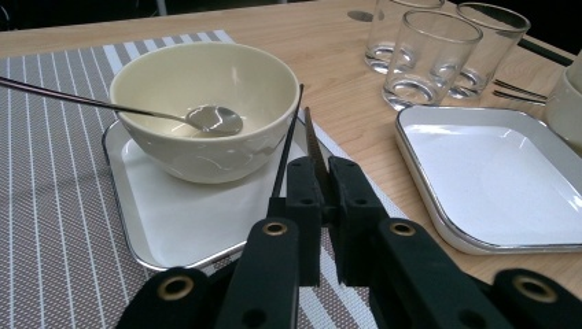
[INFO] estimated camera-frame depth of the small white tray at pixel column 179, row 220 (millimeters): 201
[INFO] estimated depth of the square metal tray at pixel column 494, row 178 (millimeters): 255
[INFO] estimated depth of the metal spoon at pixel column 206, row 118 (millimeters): 238
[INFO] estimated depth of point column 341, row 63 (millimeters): 382
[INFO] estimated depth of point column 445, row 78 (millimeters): 284
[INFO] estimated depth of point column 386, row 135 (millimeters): 290
